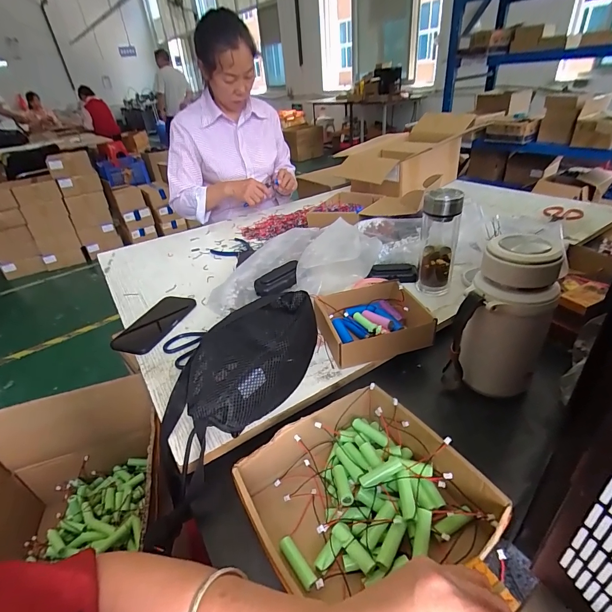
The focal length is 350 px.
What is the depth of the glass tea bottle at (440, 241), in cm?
65.4
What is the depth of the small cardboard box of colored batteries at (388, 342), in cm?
58.2
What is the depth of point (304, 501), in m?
0.341
